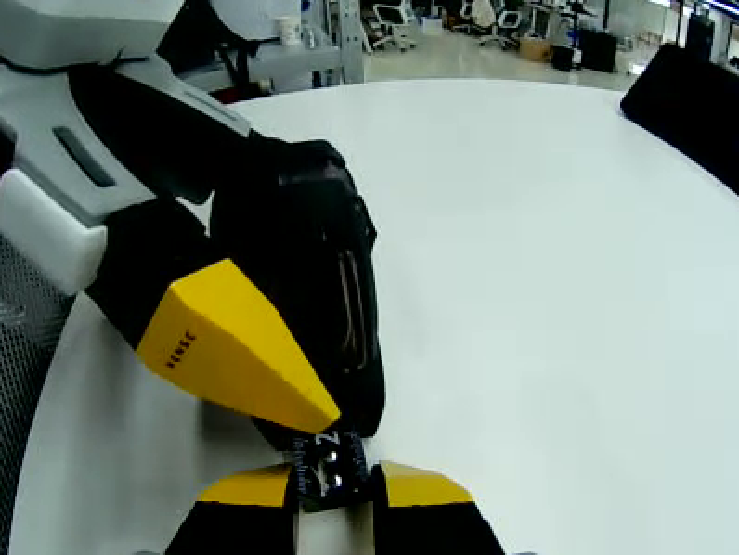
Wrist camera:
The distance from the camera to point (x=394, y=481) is 0.094 m.
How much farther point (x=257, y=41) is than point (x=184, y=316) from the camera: 0.776 m.
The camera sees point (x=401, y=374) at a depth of 0.153 m.
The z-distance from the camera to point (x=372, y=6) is 3.460 m.
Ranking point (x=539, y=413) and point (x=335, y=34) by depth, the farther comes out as point (x=335, y=34).
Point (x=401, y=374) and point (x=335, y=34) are 1.082 m apart.
